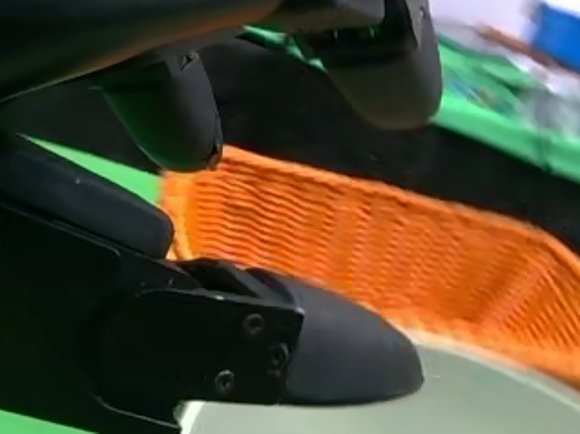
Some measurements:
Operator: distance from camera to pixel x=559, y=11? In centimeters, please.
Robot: I'd estimate 107.5 centimeters.
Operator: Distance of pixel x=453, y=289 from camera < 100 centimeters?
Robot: yes
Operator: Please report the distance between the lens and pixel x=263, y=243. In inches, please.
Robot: 19.1 inches.
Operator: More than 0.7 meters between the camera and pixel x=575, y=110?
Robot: yes
